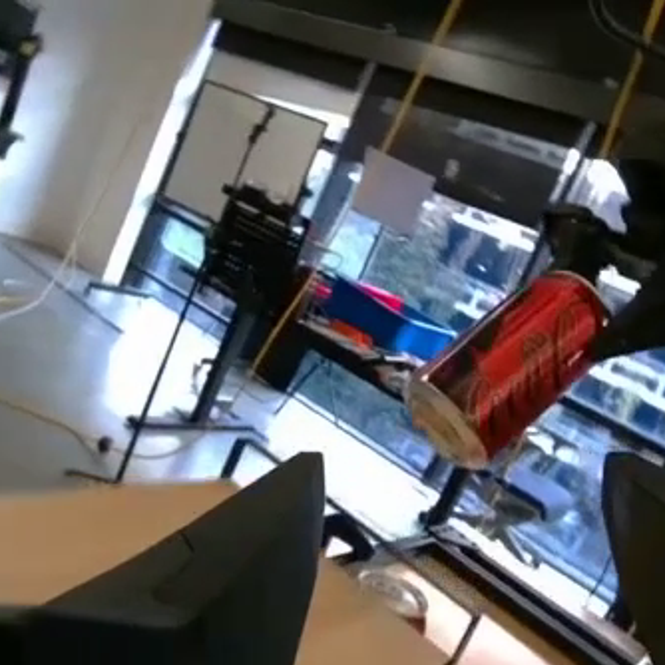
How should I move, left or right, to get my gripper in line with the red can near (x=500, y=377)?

Right

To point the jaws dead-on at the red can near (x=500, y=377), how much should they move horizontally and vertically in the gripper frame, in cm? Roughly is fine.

Right: 4 cm, down: 7 cm

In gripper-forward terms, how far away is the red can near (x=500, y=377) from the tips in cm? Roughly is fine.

~24 cm

